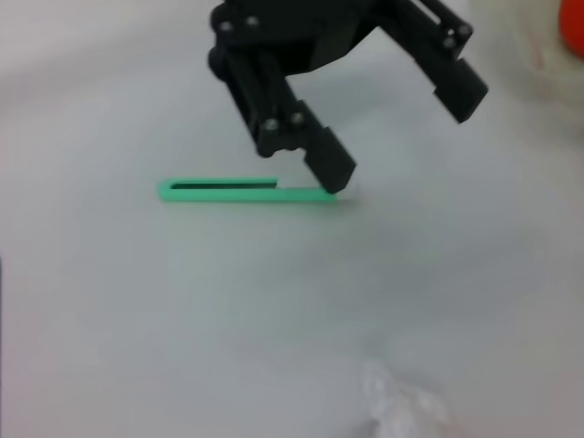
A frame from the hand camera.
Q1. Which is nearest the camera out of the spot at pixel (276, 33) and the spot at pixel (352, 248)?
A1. spot at pixel (276, 33)

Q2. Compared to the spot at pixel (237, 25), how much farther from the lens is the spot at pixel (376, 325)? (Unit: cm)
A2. 10.0

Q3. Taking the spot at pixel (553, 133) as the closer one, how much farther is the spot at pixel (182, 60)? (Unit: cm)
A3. 12.3

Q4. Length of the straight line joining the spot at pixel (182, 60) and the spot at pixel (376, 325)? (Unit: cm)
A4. 28.8

